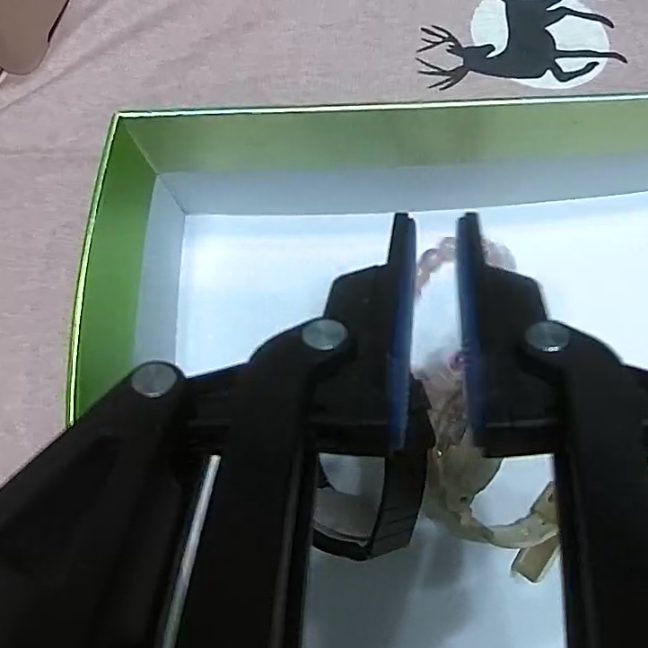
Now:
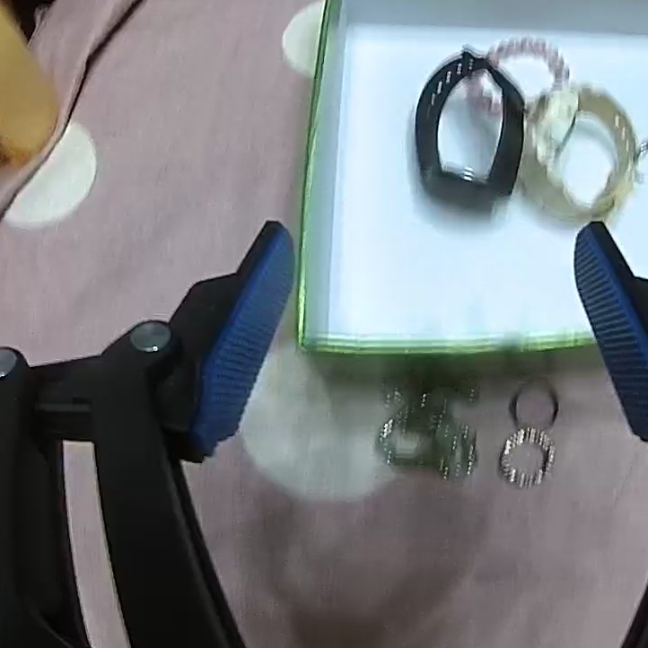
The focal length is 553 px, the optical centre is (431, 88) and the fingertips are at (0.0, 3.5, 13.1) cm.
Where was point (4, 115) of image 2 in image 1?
out of view
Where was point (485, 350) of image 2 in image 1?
out of view
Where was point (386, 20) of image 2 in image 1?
[241, 209]
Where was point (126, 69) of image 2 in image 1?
out of view
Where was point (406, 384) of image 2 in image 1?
out of view
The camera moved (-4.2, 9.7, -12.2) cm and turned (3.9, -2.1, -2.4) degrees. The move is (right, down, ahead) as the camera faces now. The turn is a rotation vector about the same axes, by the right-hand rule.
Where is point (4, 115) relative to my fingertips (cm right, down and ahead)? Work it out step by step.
In image 1: out of view, so can't triangulate
Depth ≈ 21.9 cm
Right of the camera ≈ -21.8 cm
Down from the camera ≈ 1.4 cm
Offset = (right, down, depth) - fingertips = (-21.8, 1.4, 21.9) - (0.0, 3.5, 13.1) = (-21.8, -2.1, 8.8) cm
Would the fingertips close on that exact spot? no
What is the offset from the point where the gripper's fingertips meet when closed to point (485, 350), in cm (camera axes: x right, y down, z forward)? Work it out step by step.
In image 1: out of view, so can't triangulate
Depth ≈ 14.7 cm
Right of the camera ≈ 1.5 cm
Down from the camera ≈ 7.6 cm
Offset = (right, down, depth) - fingertips = (1.5, 7.6, 14.7) - (0.0, 3.5, 13.1) = (1.5, 4.1, 1.6) cm
Would the fingertips close on that exact spot? no
